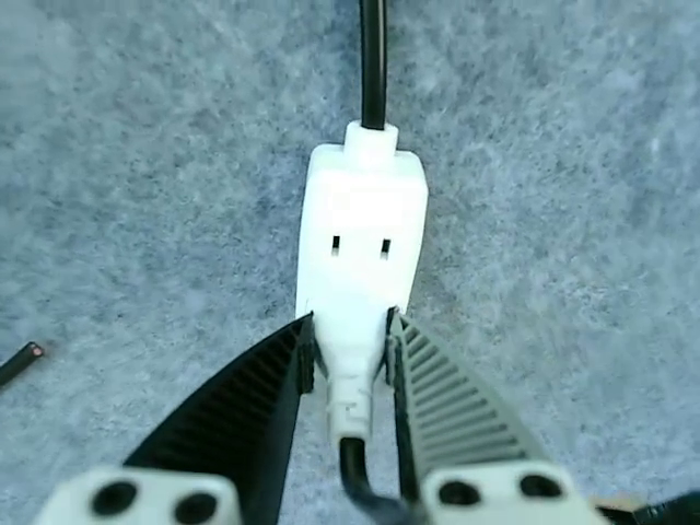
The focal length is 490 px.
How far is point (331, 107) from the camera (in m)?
0.10
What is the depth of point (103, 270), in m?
0.12
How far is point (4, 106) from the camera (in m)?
0.10
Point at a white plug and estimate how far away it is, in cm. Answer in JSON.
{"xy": [365, 199], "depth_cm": 10.1}
